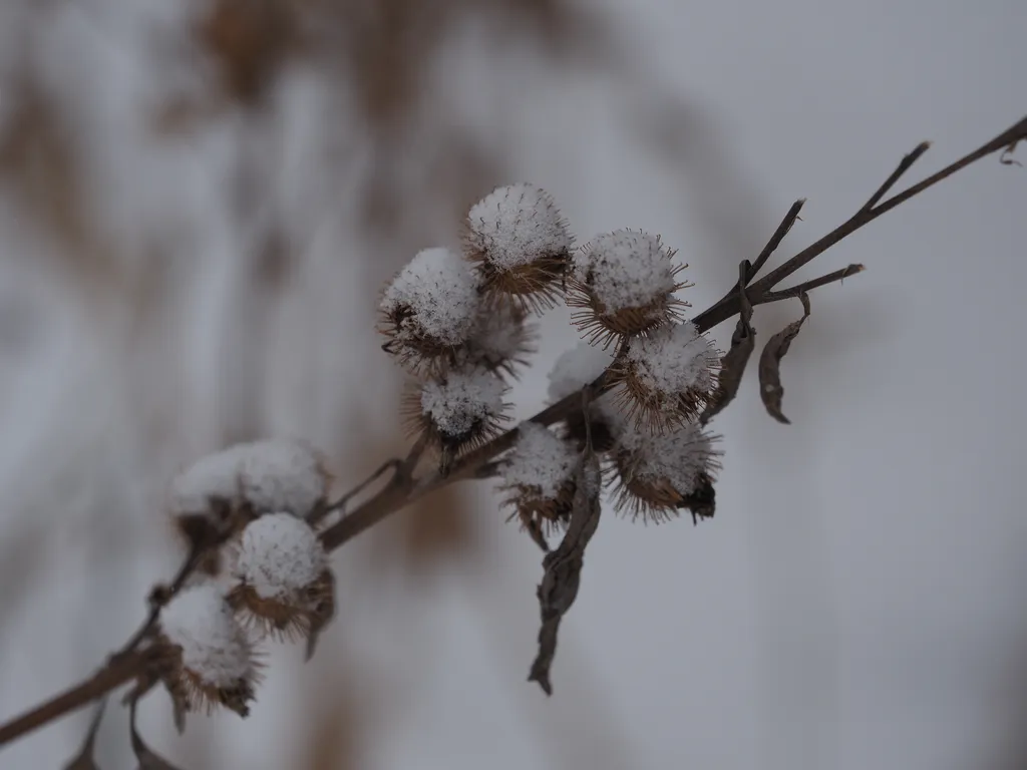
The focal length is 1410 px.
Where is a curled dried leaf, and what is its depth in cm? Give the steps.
Pixel: (567, 561)
Edges: (539, 685), (588, 395)
Size in the image = sqrt((588 - 539)^2 + (685 - 395)^2) = 294 px
Real size ≈ 6.1 cm
Depth = focal length * real size / size in the image = 1410 * 6.1 / 294 = 29.3 cm
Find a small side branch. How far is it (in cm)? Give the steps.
Pixel: (775, 240)
Edges: (745, 285), (804, 199)
Size in the image = sqrt((804 - 745)^2 + (285 - 199)^2) = 104 px
Real size ≈ 2.0 cm
Depth = focal length * real size / size in the image = 1410 * 2.0 / 104 = 27.1 cm
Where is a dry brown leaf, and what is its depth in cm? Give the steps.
Pixel: (774, 364)
Edges: (767, 411), (799, 295)
Size in the image = sqrt((799 - 767)^2 + (411 - 295)^2) = 120 px
Real size ≈ 2.4 cm
Depth = focal length * real size / size in the image = 1410 * 2.4 / 120 = 28.2 cm
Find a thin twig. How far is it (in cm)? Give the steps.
Pixel: (813, 284)
Edges: (765, 299), (864, 267)
Size in the image = sqrt((864 - 765)^2 + (299 - 267)^2) = 104 px
Real size ≈ 2.0 cm
Depth = focal length * real size / size in the image = 1410 * 2.0 / 104 = 27.1 cm
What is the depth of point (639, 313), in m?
0.276
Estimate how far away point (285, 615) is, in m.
0.315
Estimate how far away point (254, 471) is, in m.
0.340
